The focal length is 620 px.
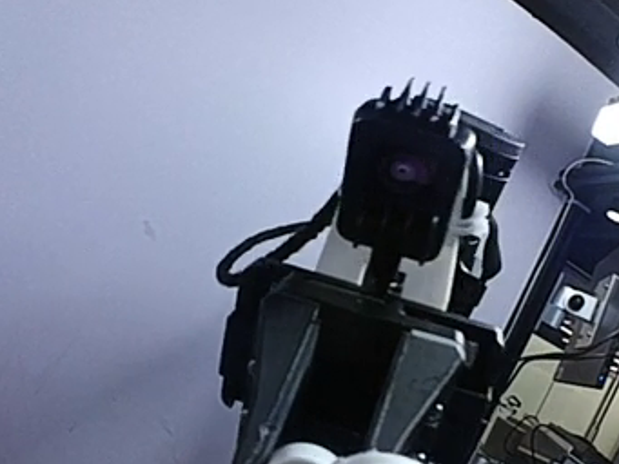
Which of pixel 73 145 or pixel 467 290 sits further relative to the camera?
pixel 73 145

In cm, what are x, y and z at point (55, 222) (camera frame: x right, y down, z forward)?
(-32.4, -1.8, 75.2)

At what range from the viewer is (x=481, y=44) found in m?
0.85

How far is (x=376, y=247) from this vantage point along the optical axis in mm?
198

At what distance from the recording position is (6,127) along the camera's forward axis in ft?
2.43

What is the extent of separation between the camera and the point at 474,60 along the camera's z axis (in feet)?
2.78

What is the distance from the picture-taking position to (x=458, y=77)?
844mm

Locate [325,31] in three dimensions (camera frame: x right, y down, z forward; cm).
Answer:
(1.8, -27.0, 81.1)

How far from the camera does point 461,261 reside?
0.28 metres

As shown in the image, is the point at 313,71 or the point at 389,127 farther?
the point at 313,71

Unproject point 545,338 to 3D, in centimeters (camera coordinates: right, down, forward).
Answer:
(34.5, 15.3, 85.8)

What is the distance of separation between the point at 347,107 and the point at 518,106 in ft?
0.84

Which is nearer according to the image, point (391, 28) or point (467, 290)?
point (467, 290)

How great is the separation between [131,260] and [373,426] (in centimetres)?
64.8

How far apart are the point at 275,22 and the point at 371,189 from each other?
672 millimetres

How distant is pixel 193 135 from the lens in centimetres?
78.4

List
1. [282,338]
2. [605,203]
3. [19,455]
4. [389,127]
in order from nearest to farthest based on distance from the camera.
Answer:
[389,127], [282,338], [19,455], [605,203]

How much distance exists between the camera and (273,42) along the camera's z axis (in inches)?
31.47

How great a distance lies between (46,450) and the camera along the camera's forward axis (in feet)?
2.45

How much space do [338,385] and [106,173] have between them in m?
0.62

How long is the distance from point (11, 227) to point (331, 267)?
0.65m

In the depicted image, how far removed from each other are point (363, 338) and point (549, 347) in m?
0.74

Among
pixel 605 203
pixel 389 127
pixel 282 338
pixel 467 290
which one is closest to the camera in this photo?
pixel 389 127
